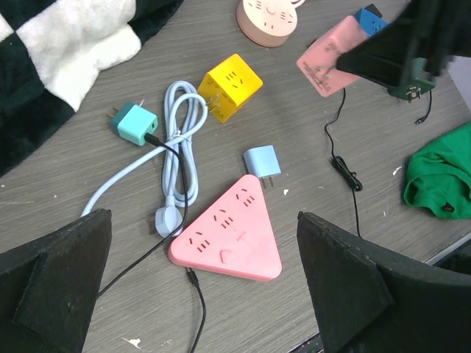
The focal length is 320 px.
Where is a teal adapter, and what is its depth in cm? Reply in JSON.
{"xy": [134, 121], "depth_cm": 38.9}
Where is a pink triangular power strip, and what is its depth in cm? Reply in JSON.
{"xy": [225, 244], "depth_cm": 37.7}
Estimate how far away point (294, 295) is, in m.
0.427
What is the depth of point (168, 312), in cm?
37.2
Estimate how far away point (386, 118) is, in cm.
58.0
